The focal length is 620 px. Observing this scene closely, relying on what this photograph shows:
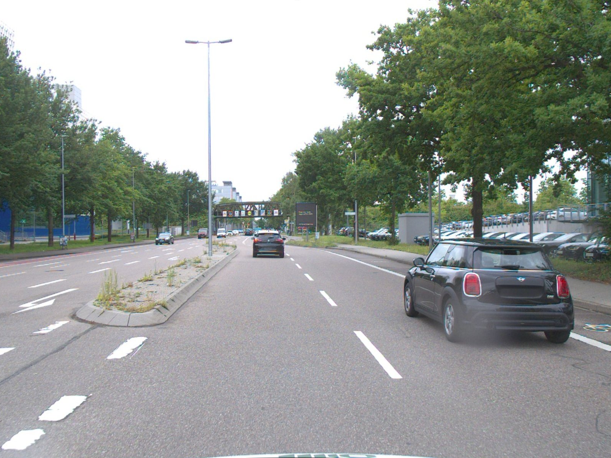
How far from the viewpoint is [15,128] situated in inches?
1701

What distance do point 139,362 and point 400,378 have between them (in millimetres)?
2973

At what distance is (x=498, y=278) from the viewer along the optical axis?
25.5 ft

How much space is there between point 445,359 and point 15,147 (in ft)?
140

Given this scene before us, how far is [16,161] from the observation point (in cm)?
4537

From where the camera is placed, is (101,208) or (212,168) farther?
(101,208)

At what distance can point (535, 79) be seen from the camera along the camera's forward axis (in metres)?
19.8

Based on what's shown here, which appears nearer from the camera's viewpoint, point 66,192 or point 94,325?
point 94,325

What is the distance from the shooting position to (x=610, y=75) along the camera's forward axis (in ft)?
44.5

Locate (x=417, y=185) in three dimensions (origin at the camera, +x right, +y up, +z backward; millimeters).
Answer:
(8657, 3212, -47963)

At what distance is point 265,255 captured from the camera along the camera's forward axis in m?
33.0

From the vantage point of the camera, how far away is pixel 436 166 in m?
32.8

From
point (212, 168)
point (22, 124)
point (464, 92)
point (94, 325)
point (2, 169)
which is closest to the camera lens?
point (94, 325)

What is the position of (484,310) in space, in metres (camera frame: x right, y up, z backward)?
(2.26, -0.98, -7.82)

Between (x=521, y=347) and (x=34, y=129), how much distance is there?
144ft

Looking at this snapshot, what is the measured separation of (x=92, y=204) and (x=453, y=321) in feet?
241

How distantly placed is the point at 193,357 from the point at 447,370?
2.95m

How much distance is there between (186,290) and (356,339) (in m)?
5.99

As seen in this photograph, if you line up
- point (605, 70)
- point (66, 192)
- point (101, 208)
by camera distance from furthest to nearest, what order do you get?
point (101, 208), point (66, 192), point (605, 70)

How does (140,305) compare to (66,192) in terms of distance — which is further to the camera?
(66,192)

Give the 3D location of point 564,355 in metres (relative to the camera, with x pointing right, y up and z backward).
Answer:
(3.34, -1.55, -8.03)

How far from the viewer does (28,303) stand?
13340 mm

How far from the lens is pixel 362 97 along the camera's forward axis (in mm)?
28289
